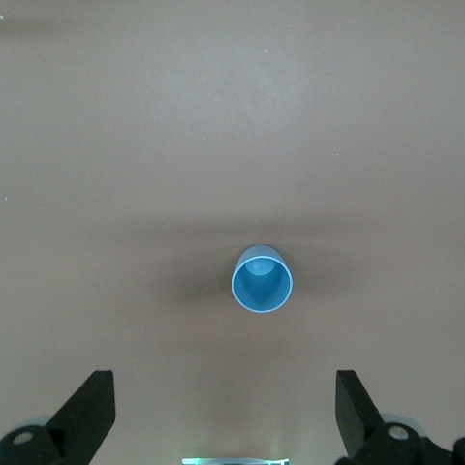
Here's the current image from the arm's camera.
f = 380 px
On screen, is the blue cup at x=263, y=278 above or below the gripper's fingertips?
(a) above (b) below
a

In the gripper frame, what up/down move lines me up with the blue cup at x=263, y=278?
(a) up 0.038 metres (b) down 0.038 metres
b

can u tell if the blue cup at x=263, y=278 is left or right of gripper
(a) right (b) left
a

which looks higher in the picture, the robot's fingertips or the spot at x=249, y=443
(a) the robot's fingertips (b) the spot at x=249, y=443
a

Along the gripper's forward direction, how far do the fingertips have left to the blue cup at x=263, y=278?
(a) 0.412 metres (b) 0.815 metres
a

